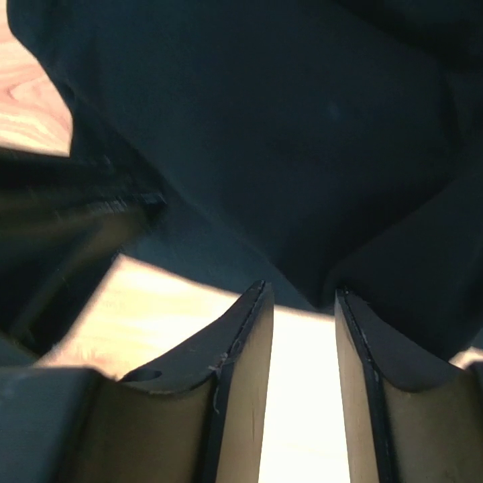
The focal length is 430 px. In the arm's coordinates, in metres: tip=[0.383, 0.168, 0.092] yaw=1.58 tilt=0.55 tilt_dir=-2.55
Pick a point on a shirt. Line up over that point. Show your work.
Shirt: pixel (312, 131)
Going straight down, the gripper lands at: (308, 279)
Gap right in the picture ≈ -0.004 m
Gap up in the picture ≈ 0.050 m
Picture right, in the arm's axes = (cos(yaw), sin(yaw)) = (cos(1.58), sin(1.58)) = (-0.009, 1.000)
Picture up, in the arm's axes = (-sin(yaw), cos(yaw)) = (-1.000, -0.009)
Move = gap right * picture right + gap up * picture up = -0.004 * (-0.009, 1.000) + 0.050 * (-1.000, -0.009) = (-0.050, -0.004) m
New position = tip + move = (0.383, 0.168) + (-0.050, -0.004) = (0.333, 0.164) m
Distance to move = sqrt((-0.050)^2 + (-0.004)^2) = 0.050 m
Lined up before moving (within 0.02 m)? 0.050 >= 0.02, so no
